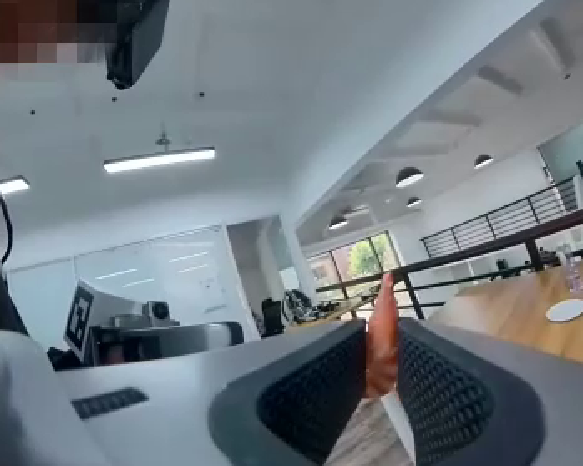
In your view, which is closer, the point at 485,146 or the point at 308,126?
the point at 308,126

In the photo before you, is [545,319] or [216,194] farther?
[216,194]

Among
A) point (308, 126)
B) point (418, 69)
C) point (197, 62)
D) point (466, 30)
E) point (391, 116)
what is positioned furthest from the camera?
point (308, 126)

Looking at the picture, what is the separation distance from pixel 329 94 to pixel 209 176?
2176mm

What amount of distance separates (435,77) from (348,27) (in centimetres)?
133.0

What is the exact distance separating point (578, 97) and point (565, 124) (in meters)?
0.722

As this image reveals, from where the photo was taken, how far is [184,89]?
107.88 inches

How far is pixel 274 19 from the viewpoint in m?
2.083

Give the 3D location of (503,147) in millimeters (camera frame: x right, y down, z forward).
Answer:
(5302, -2146, 4657)

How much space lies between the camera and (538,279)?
0.858m

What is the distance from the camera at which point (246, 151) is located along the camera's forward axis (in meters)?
4.068

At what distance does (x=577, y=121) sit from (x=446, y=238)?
5071mm

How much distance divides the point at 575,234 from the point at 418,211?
497.3 centimetres

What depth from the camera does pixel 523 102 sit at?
376.8cm

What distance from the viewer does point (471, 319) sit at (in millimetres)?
948

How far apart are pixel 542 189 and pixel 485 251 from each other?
5478 millimetres

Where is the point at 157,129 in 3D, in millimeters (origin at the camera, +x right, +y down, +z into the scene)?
(-1816, -1265, 3220)

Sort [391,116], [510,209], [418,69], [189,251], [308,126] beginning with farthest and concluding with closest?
1. [510,209]
2. [189,251]
3. [308,126]
4. [391,116]
5. [418,69]

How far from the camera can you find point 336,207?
6.680 m

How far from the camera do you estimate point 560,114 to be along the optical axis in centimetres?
310.6

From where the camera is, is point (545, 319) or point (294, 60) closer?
point (545, 319)

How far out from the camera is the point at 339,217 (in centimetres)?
602.1

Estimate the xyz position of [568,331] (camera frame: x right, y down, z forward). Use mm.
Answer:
(786, 350, 446)
